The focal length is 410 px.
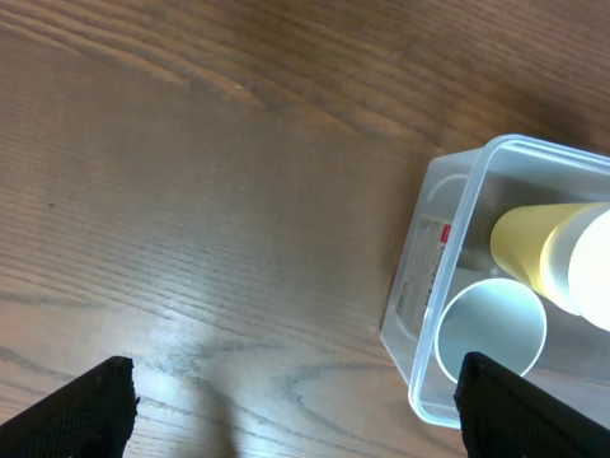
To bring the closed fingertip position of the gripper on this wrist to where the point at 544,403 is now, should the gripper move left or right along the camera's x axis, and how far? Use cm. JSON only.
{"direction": "right", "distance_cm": 4.4}

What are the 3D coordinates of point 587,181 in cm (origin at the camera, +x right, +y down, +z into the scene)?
(18.6, -3.2, 27.8)

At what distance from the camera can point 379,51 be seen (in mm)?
321

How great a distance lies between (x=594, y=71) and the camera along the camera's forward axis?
34.9 cm

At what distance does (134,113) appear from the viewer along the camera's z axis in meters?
0.301

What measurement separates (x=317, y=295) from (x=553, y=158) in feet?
0.630

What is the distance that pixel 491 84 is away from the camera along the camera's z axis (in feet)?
1.107

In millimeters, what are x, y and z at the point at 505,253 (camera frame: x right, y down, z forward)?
(155, 19, 325)

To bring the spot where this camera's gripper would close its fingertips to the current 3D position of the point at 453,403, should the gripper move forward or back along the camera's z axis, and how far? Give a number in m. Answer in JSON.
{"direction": "forward", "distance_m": 0.183}

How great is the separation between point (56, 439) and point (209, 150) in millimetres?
266

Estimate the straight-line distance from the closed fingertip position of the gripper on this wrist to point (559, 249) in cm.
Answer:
22.9

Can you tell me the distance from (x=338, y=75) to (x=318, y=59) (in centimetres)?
2.0

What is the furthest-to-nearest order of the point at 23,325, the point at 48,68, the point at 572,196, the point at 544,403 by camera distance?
the point at 572,196 > the point at 23,325 > the point at 48,68 > the point at 544,403

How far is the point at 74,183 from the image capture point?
0.989 ft

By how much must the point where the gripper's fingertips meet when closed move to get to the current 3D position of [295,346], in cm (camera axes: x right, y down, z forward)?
(-0.3, 6.5, 25.1)

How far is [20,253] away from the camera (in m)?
0.303

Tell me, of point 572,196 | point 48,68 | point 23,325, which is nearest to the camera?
point 48,68

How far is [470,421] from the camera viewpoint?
89mm

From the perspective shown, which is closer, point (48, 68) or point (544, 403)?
point (544, 403)

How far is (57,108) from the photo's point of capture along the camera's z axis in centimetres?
29.2

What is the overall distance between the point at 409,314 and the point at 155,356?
0.205 m

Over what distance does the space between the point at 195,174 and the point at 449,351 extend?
0.224m

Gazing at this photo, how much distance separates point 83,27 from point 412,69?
0.810ft

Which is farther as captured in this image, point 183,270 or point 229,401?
point 229,401

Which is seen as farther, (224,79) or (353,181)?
(353,181)

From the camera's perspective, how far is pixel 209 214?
320 millimetres

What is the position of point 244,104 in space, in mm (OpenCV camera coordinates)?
(-46, -94, 312)
